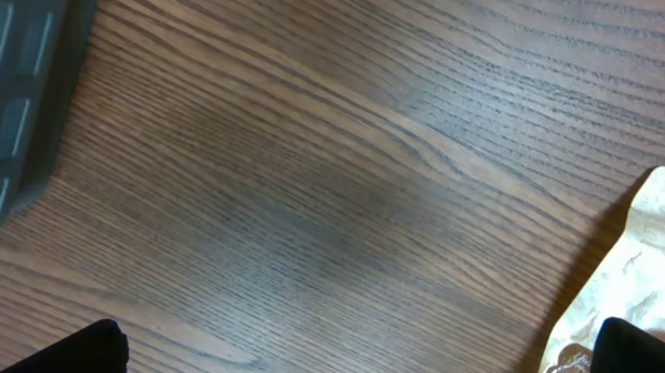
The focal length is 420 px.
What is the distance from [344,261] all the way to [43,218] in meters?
0.167

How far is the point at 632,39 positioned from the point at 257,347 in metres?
0.249

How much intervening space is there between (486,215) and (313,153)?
0.307 ft

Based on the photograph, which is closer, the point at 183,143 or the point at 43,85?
the point at 43,85

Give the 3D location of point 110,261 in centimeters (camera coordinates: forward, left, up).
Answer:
(23.5, 12.4, -4.2)

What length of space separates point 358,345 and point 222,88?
6.18 inches

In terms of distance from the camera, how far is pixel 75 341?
8.2cm

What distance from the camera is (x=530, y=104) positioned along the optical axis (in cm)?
19.8

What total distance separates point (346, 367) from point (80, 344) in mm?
181

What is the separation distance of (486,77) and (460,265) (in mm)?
96

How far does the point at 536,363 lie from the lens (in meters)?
0.228

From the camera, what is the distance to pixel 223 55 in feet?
0.671

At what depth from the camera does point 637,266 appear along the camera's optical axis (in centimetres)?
18.8

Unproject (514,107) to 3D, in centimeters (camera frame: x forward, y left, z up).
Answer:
(19.9, -8.8, 3.8)

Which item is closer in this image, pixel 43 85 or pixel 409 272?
pixel 43 85

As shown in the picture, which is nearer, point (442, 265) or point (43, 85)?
point (43, 85)

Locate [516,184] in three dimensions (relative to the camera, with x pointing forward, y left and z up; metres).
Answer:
(0.207, -0.092, 0.001)

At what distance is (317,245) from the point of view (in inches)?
8.77

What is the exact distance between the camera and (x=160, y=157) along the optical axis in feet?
0.717

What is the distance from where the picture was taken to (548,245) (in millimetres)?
212

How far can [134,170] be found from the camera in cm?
22.1
